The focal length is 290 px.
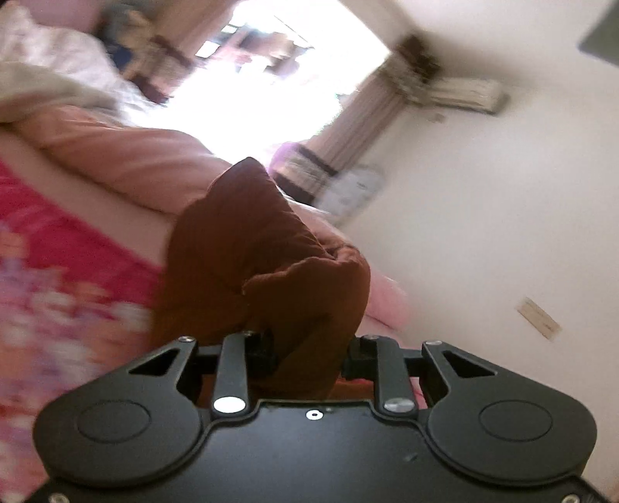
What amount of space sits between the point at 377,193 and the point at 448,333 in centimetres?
146.7

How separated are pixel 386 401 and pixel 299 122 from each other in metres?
2.83

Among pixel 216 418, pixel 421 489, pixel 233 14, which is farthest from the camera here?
pixel 233 14

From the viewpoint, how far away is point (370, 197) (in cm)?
252.0

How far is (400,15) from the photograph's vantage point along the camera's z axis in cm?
195.1

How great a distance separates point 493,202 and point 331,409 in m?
1.82

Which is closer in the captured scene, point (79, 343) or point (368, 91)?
point (79, 343)

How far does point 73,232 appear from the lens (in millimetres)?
311

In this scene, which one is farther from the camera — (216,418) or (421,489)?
(216,418)

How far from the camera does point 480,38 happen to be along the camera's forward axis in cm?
150.9

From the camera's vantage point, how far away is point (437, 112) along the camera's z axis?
7.488ft

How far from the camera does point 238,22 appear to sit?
192.8cm

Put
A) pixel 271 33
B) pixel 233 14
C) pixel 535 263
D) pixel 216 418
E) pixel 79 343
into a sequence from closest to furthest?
pixel 216 418, pixel 79 343, pixel 535 263, pixel 233 14, pixel 271 33

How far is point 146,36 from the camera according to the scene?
1.29 metres

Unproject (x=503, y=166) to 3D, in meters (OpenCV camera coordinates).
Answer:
(1.204, -0.554, 1.512)

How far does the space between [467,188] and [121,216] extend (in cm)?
189.1

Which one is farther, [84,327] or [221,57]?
[221,57]

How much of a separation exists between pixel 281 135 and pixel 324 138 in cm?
45.5

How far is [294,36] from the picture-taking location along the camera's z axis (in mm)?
2107

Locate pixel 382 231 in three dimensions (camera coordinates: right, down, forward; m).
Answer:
(0.507, -0.158, 2.205)

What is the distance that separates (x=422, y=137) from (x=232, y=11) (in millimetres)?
1880

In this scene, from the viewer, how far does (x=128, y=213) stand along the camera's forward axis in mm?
485

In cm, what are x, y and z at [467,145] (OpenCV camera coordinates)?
(112.9, -79.9, 183.7)
